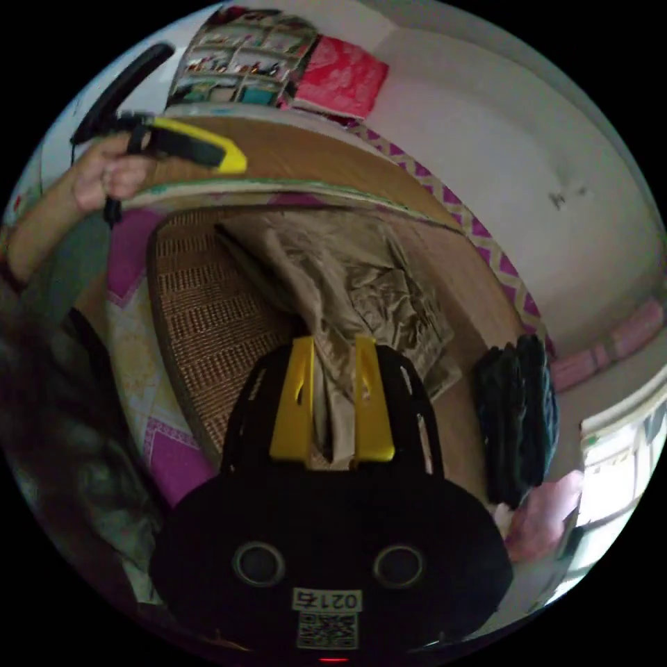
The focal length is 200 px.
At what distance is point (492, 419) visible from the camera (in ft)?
1.156

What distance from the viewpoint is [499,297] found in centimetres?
100.4

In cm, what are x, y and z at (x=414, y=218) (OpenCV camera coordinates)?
(34.2, -52.9, 72.8)

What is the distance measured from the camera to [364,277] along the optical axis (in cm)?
36.0

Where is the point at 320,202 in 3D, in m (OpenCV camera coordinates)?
(-0.038, -0.341, 0.422)

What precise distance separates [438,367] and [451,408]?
8.9 cm

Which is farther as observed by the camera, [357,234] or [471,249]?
[471,249]

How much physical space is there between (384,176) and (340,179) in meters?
0.545

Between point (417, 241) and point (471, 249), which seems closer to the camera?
point (417, 241)

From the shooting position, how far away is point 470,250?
43.01 inches

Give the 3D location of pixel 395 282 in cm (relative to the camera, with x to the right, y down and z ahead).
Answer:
(12.6, -12.2, 39.5)

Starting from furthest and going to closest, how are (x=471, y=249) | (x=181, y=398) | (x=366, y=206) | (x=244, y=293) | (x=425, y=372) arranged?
(x=471, y=249) > (x=366, y=206) > (x=425, y=372) > (x=244, y=293) > (x=181, y=398)

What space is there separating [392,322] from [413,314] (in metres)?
0.072

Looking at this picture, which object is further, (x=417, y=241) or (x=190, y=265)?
(x=417, y=241)

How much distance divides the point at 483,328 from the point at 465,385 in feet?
1.133

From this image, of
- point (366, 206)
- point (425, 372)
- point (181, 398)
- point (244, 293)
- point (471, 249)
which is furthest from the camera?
point (471, 249)

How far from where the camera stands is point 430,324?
407 millimetres

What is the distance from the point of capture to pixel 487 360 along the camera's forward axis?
42.3 centimetres

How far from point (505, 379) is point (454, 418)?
16.3 centimetres

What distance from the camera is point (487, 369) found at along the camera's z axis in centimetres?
38.3

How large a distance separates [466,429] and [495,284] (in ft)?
4.178

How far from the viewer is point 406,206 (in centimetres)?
76.6

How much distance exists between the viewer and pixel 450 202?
130.0 cm
